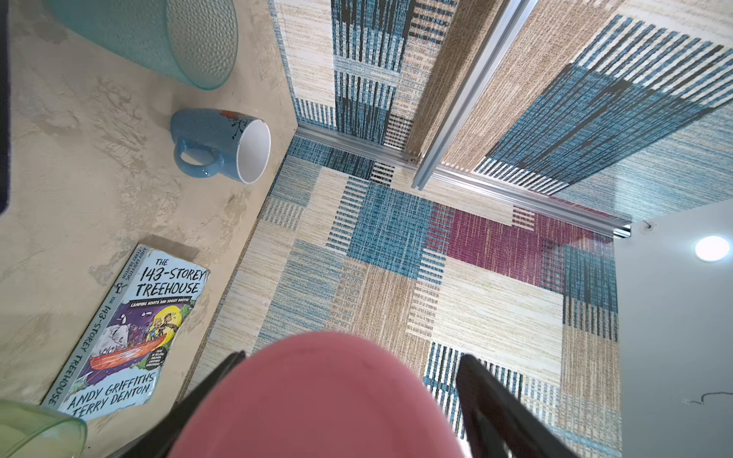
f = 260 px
**Moving your eyes downward from the top of the picture, which do you hit first: the book or the teal cup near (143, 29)?**
the teal cup

**If you crop this photo from the bottom edge upward, is the book the last of the two to be cut away, compared with the teal cup?**
no

**Viewing the camera frame through a mirror by mistake, on which side of the gripper would the teal cup seem to be, right or left?**
right

**Which statement about distance from the camera is false: the teal cup is nearer or the book is nearer?**
the book is nearer

